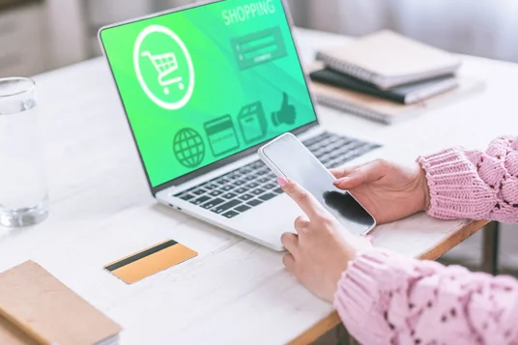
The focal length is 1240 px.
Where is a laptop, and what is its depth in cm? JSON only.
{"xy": [219, 108], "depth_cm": 141.9}
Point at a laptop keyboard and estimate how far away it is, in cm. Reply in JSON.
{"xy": [265, 181], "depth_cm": 136.9}
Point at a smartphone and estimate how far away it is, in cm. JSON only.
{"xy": [315, 181], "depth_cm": 128.9}
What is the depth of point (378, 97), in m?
1.616
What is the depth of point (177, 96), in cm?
138.7
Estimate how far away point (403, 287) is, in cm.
111.0
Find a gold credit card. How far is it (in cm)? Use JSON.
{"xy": [150, 261], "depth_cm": 123.2}
